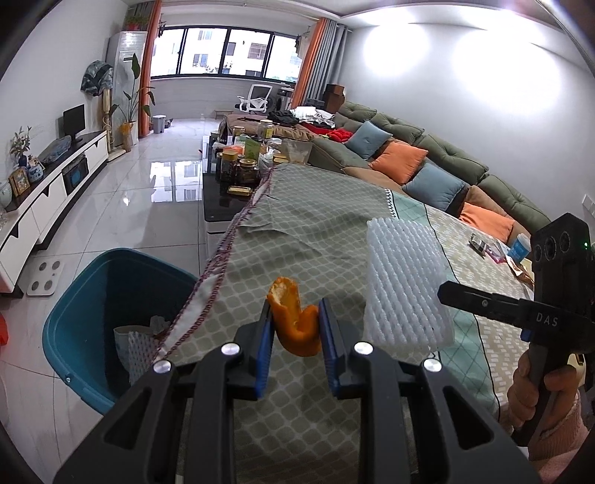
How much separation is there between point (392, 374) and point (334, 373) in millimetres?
20

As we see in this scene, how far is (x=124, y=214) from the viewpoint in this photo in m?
1.25

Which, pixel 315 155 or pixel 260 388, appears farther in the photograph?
pixel 315 155

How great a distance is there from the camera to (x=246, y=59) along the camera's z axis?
3289mm

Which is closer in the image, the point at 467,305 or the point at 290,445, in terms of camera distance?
the point at 290,445

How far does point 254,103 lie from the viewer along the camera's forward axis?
3.25 metres

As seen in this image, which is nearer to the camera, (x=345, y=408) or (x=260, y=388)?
(x=260, y=388)

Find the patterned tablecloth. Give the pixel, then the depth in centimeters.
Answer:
(308, 231), 25.9 centimeters

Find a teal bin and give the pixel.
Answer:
(87,293)

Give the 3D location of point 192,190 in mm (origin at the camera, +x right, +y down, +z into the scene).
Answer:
(-843, -455, 1632)

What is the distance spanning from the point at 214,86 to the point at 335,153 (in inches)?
127.24

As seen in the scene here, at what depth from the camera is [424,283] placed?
0.528 feet

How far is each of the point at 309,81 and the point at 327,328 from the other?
12.464 feet

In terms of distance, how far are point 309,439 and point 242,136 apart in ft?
5.75

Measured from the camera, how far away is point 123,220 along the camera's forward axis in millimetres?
1201

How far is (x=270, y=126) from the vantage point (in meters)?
1.62

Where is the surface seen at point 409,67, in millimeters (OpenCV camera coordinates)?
(1268, -2063, 1785)

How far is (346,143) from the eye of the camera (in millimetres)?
2159

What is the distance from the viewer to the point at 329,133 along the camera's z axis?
7.617ft
